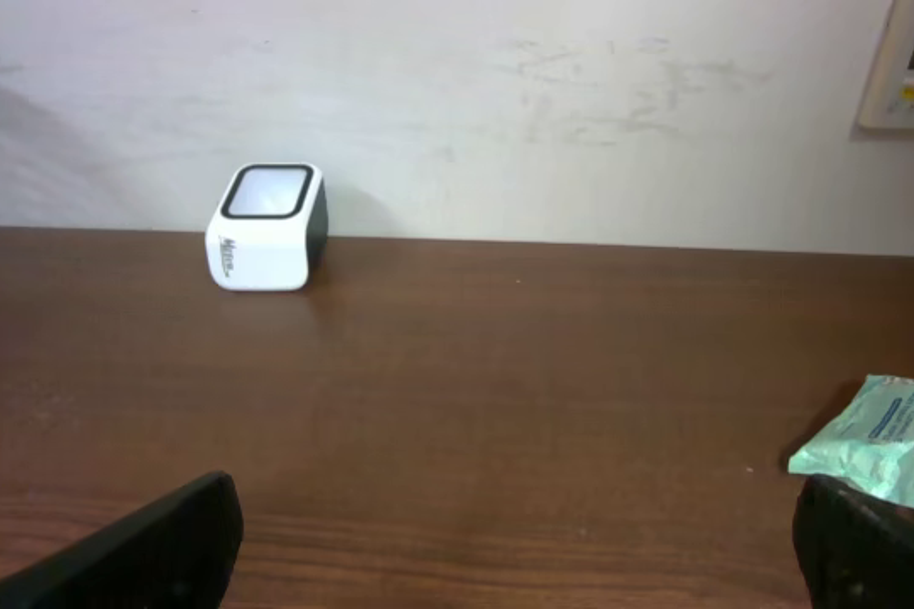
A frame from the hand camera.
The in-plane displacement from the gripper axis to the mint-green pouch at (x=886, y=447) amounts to 205 mm to the right and 126 mm down.
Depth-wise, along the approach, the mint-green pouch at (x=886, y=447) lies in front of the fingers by 170 mm.
